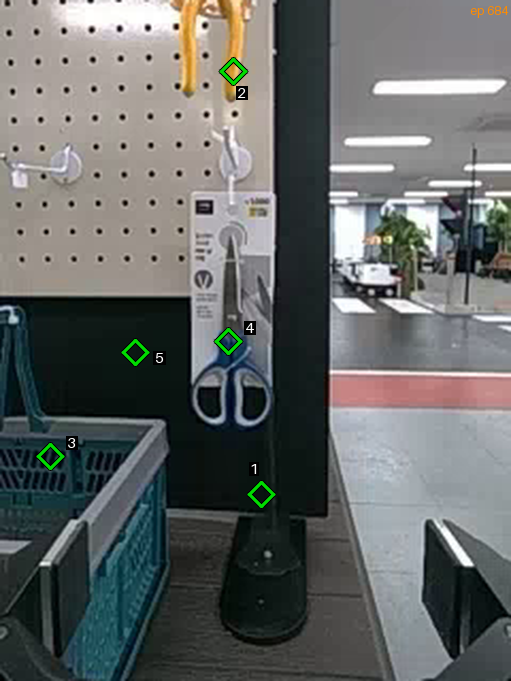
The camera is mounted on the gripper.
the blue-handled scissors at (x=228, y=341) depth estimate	408 mm
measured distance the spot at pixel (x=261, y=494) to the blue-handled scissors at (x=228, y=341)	234 mm
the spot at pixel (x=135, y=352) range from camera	526 mm
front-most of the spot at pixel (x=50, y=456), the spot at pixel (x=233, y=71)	the spot at pixel (x=233, y=71)
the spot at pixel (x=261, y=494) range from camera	557 mm
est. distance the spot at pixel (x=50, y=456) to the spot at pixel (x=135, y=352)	135 mm
